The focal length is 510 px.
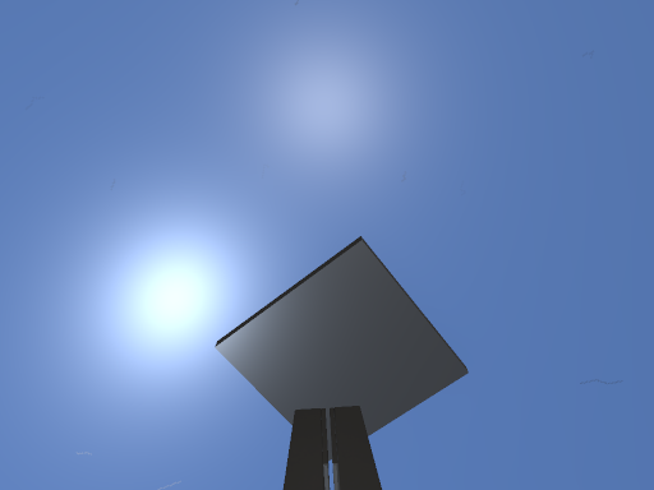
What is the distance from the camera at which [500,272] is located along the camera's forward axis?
5.11 inches

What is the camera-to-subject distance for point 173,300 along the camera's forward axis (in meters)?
0.132

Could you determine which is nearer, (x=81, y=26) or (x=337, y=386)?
(x=81, y=26)

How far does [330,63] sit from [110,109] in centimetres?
5.1

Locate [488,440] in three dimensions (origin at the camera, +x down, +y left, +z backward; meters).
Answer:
(0.057, -0.047, -0.148)

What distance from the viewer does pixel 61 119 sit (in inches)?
4.57

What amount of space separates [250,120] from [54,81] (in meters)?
0.044

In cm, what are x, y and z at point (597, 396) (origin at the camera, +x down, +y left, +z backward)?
(4.3, -7.6, -14.3)

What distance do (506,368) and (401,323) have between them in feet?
0.112

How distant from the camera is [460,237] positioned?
127mm

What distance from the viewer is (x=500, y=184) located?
12.2 centimetres

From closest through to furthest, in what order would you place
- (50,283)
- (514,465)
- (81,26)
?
(81,26) → (50,283) → (514,465)

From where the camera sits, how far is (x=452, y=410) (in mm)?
144

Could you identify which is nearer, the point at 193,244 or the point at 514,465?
the point at 193,244

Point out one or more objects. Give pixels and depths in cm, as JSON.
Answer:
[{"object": "tile", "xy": [344, 343], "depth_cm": 13.3}]

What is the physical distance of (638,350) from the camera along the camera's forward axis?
0.453 feet

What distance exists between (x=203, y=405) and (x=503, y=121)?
0.356 feet

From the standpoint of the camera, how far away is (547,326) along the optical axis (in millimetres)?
135
